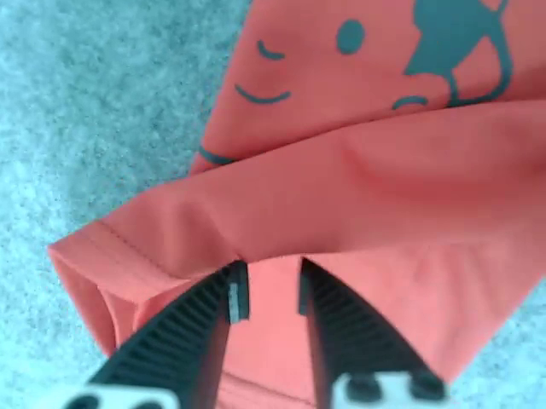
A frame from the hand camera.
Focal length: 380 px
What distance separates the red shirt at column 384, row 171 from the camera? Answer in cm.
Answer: 12.4 centimeters.
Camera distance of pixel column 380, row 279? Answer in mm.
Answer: I'd estimate 144 millimeters.
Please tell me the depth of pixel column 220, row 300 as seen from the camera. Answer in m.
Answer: It's 0.110 meters away.
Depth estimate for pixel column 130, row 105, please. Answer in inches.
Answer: That's 5.3 inches.
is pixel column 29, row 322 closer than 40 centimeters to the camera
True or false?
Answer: true
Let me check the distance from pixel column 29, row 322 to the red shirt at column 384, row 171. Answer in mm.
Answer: The distance is about 160 millimeters.
